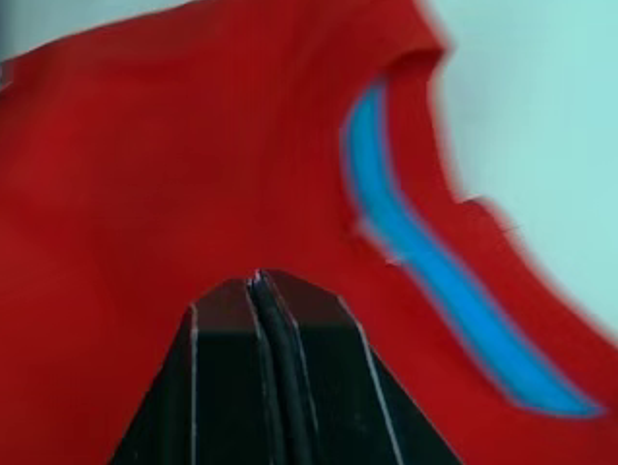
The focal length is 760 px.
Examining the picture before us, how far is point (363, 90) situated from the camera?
6.92 inches

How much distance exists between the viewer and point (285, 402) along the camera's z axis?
6.7cm

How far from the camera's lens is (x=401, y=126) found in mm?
175

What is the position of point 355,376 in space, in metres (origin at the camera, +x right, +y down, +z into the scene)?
(0.004, 0.013, 0.071)

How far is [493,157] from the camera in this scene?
0.601 feet

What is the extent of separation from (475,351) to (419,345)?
0.035ft

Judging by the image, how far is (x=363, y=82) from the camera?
0.176 metres

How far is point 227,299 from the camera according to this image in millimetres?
86

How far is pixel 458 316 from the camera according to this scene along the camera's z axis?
0.153m

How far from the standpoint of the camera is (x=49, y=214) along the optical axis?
158mm

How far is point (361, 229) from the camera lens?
0.163m

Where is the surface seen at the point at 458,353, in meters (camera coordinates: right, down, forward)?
(0.028, 0.023, 0.148)

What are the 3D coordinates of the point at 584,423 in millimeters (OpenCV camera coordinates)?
(48, 34, 141)

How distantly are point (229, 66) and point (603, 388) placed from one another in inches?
4.20
